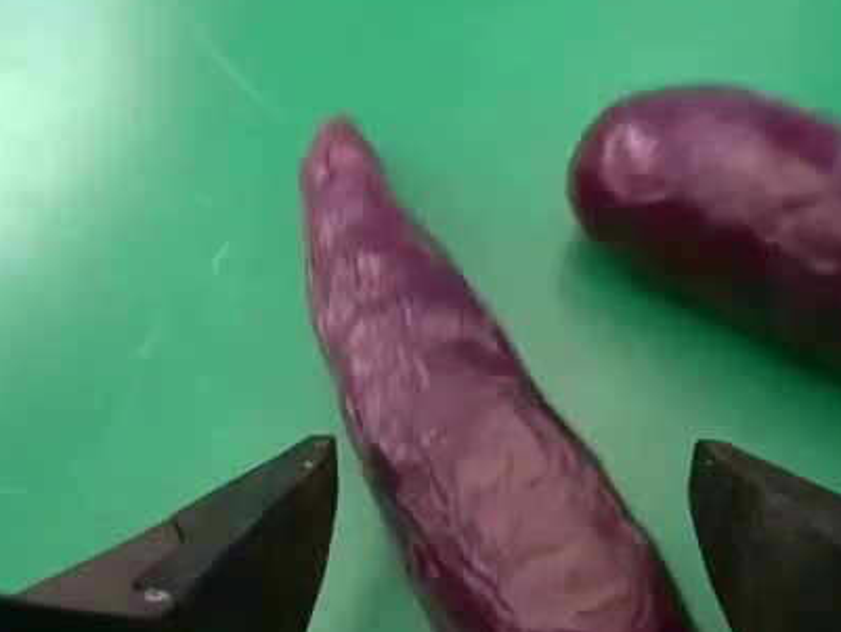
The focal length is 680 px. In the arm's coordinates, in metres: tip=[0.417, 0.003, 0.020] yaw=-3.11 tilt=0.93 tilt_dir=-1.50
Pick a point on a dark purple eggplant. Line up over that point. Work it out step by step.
Dark purple eggplant: pixel (544, 584)
Going straight down, the gripper lands at: (499, 476)
Error right in the image ≈ 0.004 m
Error up in the image ≈ -0.020 m
Image right, in the arm's axes = (cos(yaw), sin(yaw)) = (cos(-3.11), sin(-3.11)) = (-1.000, -0.032)
Image up, in the arm's axes = (-sin(yaw), cos(yaw)) = (0.032, -1.000)
Move = error right × image right + error up × image up = 0.004 × (-1.000, -0.032) + (-0.020) × (0.032, -1.000) = (-0.005, 0.020) m
Target = tip + move = (0.417, 0.003) + (-0.005, 0.020) = (0.412, 0.023) m
Length of the move = √((-0.005)² + 0.020²) = 0.021 m
Lined up before moving (within 0.02 m)? 0.021 ≥ 0.02, so no
